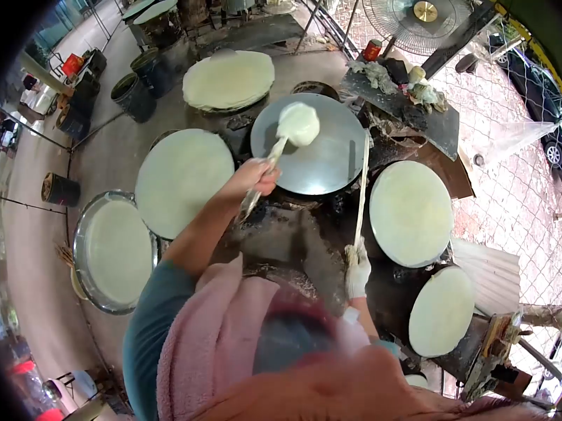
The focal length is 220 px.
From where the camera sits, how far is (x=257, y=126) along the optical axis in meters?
0.68

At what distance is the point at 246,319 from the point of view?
241mm

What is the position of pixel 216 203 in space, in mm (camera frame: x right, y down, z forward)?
(-118, -13, 386)

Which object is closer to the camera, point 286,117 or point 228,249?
point 286,117

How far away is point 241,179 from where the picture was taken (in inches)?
15.32

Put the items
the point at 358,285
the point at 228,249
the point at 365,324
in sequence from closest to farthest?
the point at 365,324 < the point at 358,285 < the point at 228,249

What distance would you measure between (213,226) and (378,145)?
84.1 centimetres

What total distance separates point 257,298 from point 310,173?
1.496 ft

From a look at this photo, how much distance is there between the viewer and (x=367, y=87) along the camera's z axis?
2.400ft

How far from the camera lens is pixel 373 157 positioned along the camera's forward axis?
98.8cm

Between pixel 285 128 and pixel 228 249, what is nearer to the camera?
pixel 285 128

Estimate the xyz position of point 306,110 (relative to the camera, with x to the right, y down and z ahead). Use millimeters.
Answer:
(57, -243, 483)

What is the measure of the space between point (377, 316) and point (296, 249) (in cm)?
66.6

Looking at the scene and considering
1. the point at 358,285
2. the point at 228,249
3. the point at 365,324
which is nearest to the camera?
the point at 365,324

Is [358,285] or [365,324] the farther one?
[358,285]

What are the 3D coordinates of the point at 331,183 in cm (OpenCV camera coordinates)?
(15.7, -8.6, 66.3)

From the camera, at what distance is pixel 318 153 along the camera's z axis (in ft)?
2.18

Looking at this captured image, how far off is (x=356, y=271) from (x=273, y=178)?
1.077 ft

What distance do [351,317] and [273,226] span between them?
45.40 inches

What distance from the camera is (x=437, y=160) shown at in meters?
1.30

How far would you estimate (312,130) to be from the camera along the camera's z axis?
49.2cm

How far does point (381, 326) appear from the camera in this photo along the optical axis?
0.86 m

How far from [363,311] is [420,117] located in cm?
77.9
